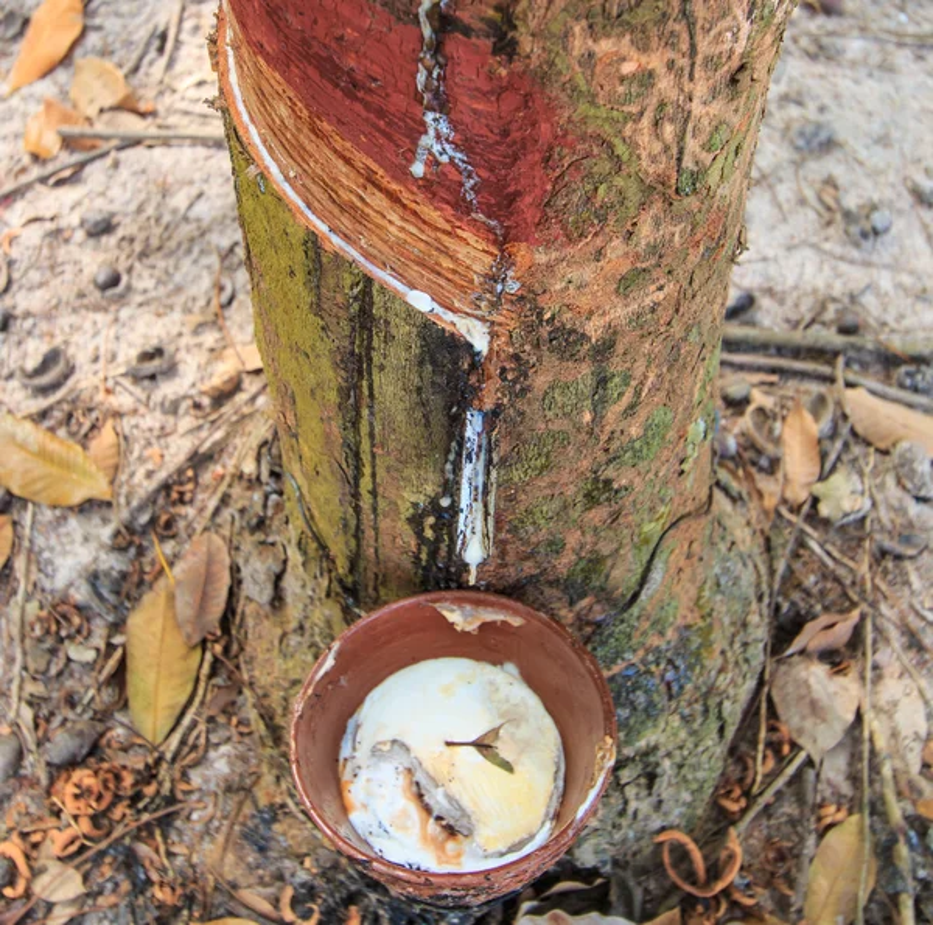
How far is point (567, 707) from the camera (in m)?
0.584
